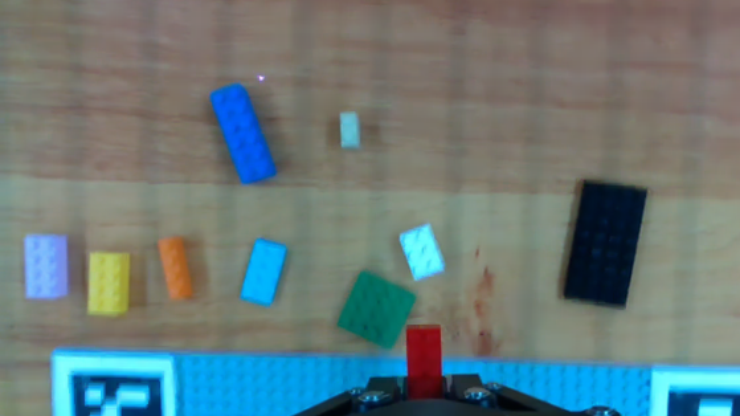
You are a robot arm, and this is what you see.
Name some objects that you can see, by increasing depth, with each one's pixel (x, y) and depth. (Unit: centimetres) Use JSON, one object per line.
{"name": "white lego brick", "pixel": [350, 126], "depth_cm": 30.4}
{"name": "dark blue lego brick", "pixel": [249, 150], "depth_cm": 30.5}
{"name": "black lego brick", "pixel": [610, 216], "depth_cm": 30.8}
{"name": "orange lego brick", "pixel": [172, 253], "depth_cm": 31.0}
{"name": "white lego brick", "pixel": [421, 249], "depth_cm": 31.1}
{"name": "yellow lego brick", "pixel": [109, 273], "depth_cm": 31.1}
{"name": "light blue lego brick", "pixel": [264, 272], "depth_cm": 31.4}
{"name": "purple lego brick", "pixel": [46, 268], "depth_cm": 31.4}
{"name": "green lego brick", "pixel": [376, 309], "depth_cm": 31.5}

